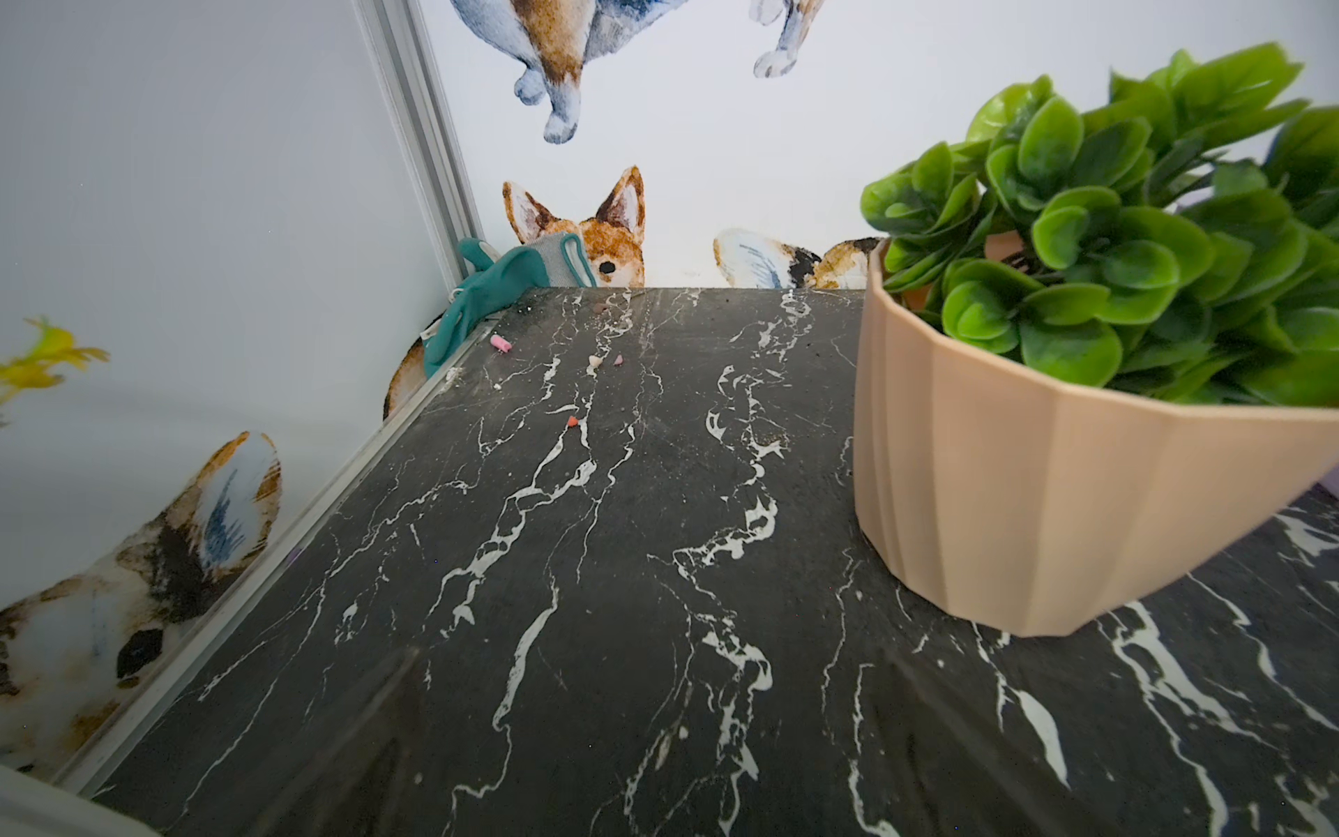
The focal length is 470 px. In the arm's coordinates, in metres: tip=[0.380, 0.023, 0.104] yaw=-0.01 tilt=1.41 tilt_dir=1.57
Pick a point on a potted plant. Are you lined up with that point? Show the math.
Potted plant: at (1015, 408)
Going straight down, the gripper lands at: (675, 830)
Error right in the picture ≈ 0.098 m
Error up in the picture ≈ 0.055 m
Picture right, in the arm's axes = (cos(yaw), sin(yaw)) = (cos(-0.01), sin(-0.01)) = (1.000, -0.010)
Picture up, in the arm's axes = (-sin(yaw), cos(yaw)) = (0.010, 1.000)
Move = error right · picture right + error up · picture up = 0.098 · (1.000, -0.010) + 0.055 · (0.010, 1.000) = (0.099, 0.054) m
New position = tip + move = (0.380, 0.023) + (0.099, 0.054) = (0.479, 0.077) m
Distance to move = √(0.099² + 0.054²) = 0.113 m
Lined up (within 0.02 m)? 0.113 ≥ 0.02, so no
